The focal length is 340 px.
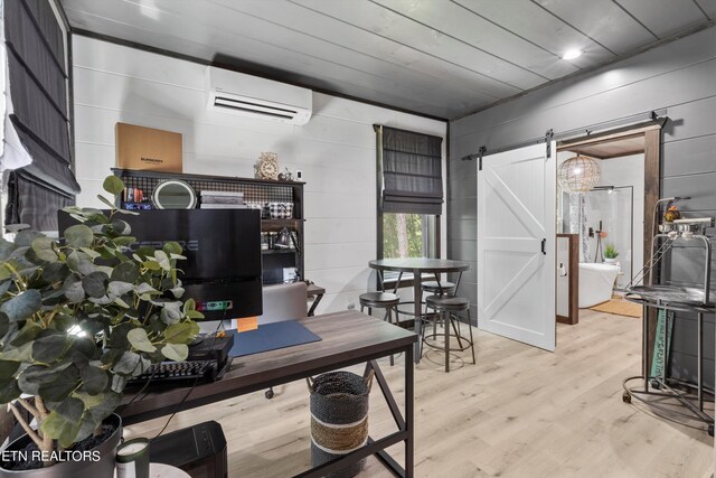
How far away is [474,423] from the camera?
2203 millimetres

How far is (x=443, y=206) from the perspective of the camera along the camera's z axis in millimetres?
4598

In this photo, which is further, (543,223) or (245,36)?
(543,223)

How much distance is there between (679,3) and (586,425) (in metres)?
2.88

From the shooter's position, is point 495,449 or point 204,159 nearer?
point 495,449

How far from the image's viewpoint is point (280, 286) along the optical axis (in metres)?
2.11

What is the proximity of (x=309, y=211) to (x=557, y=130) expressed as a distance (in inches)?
105

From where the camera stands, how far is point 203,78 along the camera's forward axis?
302 centimetres

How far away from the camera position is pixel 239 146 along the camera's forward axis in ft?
10.5

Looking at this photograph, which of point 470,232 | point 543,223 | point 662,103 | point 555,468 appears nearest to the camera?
point 555,468

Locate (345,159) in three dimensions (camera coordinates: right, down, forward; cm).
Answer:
(-15, -90, 381)

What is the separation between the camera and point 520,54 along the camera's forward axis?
293 centimetres

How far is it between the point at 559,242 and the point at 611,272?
63.6 inches

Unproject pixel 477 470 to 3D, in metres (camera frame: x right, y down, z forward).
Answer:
(0.63, 1.23, 1.78)

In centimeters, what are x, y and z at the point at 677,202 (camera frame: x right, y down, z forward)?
(248, -29, 262)

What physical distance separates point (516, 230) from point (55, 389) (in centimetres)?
393

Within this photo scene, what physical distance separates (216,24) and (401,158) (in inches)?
93.8

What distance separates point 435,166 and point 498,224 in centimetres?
113

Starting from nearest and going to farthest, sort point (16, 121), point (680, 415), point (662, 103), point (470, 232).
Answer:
point (16, 121)
point (680, 415)
point (662, 103)
point (470, 232)

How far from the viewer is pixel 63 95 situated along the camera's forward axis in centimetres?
230

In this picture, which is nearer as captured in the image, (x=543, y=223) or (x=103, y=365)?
(x=103, y=365)

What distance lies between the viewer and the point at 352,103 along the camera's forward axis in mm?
3850

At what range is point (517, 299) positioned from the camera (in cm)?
376
